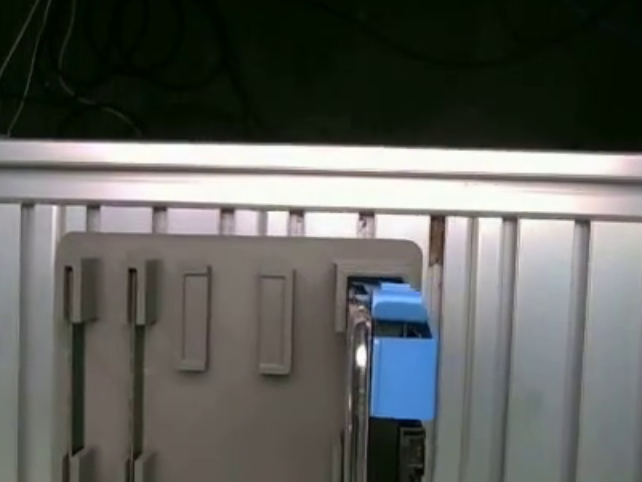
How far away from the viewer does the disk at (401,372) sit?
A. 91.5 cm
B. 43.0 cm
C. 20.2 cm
C. 20.2 cm
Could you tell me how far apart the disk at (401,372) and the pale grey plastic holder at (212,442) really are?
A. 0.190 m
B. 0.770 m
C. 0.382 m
A. 0.190 m
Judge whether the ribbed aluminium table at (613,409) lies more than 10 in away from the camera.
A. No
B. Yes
B. Yes
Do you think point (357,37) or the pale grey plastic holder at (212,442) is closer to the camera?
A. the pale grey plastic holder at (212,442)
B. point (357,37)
A. the pale grey plastic holder at (212,442)
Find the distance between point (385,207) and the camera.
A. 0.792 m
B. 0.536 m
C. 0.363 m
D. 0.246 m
C. 0.363 m
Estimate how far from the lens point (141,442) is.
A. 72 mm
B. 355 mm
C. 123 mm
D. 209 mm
B. 355 mm
